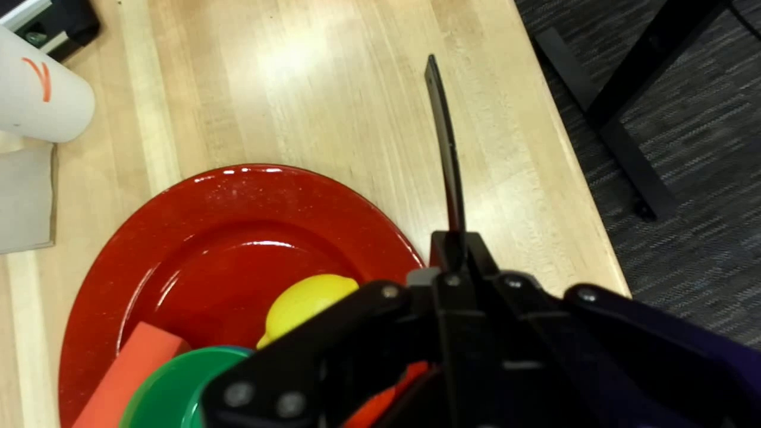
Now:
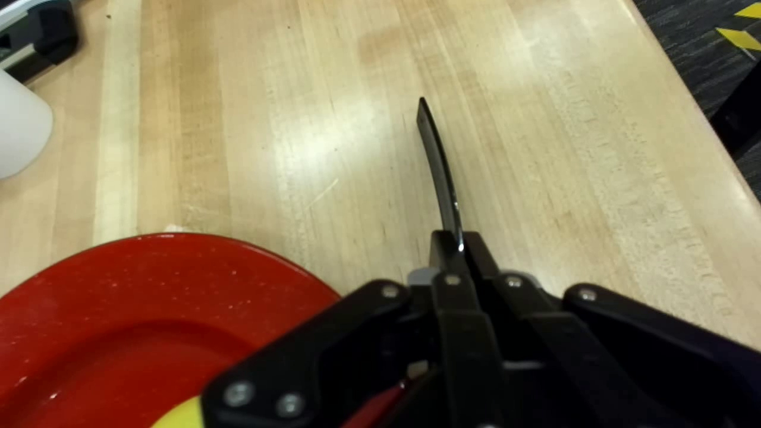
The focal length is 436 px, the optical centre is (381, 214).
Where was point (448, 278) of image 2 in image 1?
on the gripper
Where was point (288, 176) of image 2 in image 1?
[283, 135]
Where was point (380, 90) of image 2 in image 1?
[343, 70]
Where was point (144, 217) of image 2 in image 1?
[184, 167]
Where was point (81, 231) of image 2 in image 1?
[139, 179]
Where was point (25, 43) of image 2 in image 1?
[59, 30]
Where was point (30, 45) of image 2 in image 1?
[63, 32]
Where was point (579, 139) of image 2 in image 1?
[472, 106]
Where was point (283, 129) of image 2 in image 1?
[276, 100]
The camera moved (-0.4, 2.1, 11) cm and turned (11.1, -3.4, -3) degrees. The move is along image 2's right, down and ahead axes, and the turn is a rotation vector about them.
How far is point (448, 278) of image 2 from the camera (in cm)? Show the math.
Match in image 1: it moves with the camera, so can't triangulate
Depth ~ 12.7 cm
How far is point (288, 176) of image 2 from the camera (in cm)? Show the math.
Match in image 1: (283, 135)
Lens distortion: small
Without the rotation = (283, 135) rotated by (-11.1, 3.4, 3) degrees = (313, 217)
Disparity in y = 217 - 176 = 41 px
Pixels from centre = 217 - 214 = 3 px
Depth = (focal length * move down - pixels from centre * move ahead) / disparity = (436 * 2.1 - 3 * 11) / 41 = (915.6 - 33) / 41 = 882.6 / 41 = 21.5 cm
